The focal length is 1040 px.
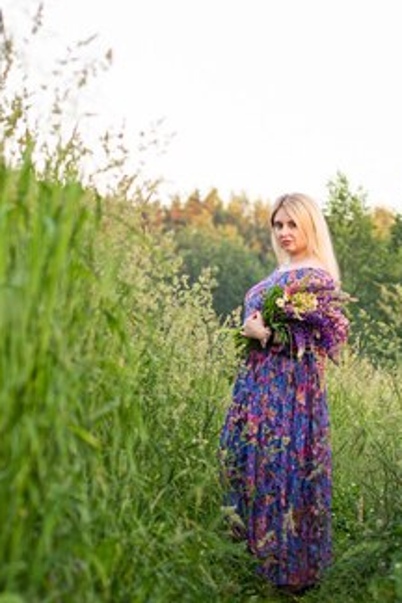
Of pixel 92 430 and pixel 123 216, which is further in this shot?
pixel 123 216

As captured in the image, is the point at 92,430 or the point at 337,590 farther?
the point at 337,590

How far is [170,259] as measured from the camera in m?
4.67

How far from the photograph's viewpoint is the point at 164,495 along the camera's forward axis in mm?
3941

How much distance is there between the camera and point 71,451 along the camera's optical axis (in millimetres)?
2792

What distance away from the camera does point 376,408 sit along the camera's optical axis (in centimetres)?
649

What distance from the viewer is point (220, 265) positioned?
2300 inches

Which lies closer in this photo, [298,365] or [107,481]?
[107,481]

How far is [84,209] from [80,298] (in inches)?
10.4

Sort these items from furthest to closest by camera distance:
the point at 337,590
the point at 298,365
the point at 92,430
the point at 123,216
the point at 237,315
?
the point at 237,315
the point at 298,365
the point at 337,590
the point at 123,216
the point at 92,430

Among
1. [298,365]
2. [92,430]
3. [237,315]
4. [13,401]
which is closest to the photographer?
[13,401]

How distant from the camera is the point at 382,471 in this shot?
192 inches

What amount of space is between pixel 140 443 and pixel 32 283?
48.4 inches

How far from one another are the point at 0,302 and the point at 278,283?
9.63 ft

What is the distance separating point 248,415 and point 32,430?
2.83 meters

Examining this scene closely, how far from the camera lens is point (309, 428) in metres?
5.32

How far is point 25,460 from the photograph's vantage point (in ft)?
8.30

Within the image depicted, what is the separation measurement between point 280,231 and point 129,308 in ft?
6.38

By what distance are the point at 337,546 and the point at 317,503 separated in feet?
1.57

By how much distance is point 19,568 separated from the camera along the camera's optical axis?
8.20 feet

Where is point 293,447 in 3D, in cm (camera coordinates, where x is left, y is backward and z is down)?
(-47, -527, 74)

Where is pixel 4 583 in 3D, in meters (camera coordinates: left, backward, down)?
(0.47, -2.55, 0.68)

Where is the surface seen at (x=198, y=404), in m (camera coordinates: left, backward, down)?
(0.01, -4.74, 0.47)
